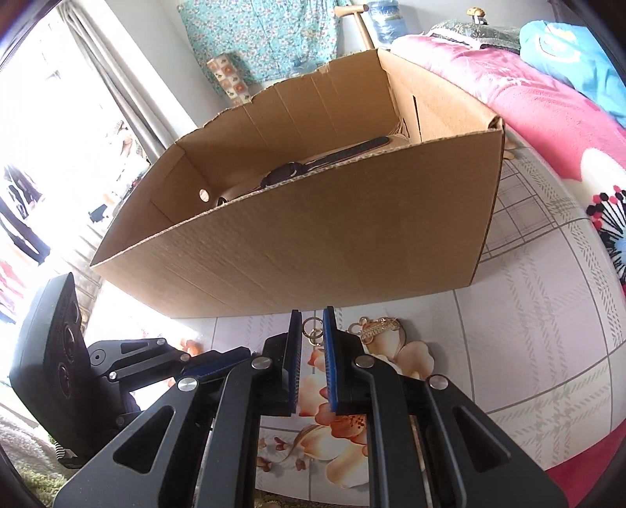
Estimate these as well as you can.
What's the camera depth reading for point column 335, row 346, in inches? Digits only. 3.5
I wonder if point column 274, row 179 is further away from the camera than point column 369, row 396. yes
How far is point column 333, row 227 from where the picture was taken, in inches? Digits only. 3.6
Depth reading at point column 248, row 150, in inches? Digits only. 11.5
